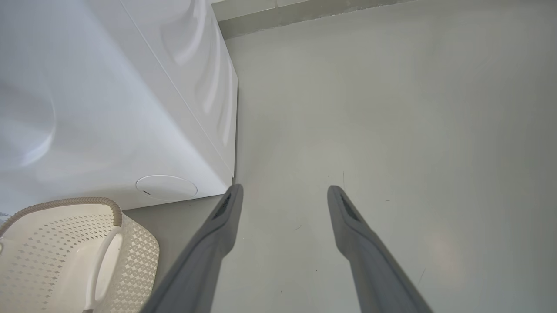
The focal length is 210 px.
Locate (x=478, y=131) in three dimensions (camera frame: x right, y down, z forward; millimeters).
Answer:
(414, -50, 429)

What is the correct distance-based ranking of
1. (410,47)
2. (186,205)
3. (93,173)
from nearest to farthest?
(93,173)
(186,205)
(410,47)

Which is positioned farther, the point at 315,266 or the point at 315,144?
the point at 315,144

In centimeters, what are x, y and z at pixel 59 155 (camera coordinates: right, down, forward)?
(-32.1, 0.0, 30.0)

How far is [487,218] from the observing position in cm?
33.5

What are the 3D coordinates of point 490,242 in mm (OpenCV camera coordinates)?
(328, 135, 315)

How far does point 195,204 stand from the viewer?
0.463m

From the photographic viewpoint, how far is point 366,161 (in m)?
0.441

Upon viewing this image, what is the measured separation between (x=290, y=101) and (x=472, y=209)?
45.1 cm

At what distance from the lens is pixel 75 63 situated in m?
0.197

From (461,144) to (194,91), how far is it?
51.4 centimetres

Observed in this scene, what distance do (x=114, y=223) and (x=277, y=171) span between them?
0.297m

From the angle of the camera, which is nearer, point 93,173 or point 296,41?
point 93,173

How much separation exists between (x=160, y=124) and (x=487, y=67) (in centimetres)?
75.7

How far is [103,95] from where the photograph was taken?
0.229 m

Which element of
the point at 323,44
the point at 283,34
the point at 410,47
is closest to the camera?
the point at 410,47

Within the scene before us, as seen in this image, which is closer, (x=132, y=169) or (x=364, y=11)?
(x=132, y=169)

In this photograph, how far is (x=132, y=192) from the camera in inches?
16.08

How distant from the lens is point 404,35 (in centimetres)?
66.7

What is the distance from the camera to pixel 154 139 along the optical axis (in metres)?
0.293

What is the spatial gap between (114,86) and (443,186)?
20.28 inches

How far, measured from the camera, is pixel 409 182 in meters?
0.398

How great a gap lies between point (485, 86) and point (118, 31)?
71.5cm
